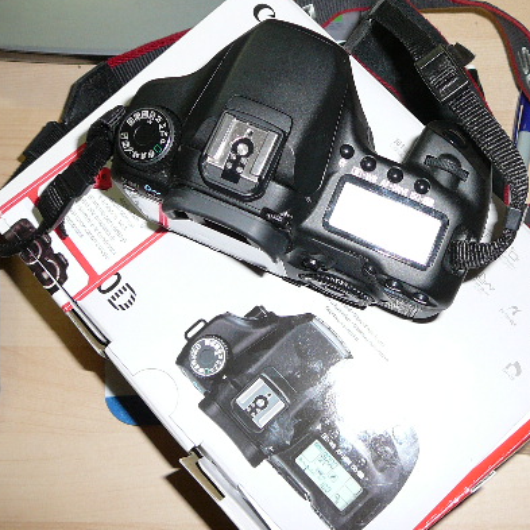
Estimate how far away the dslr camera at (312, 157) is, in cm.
35.9
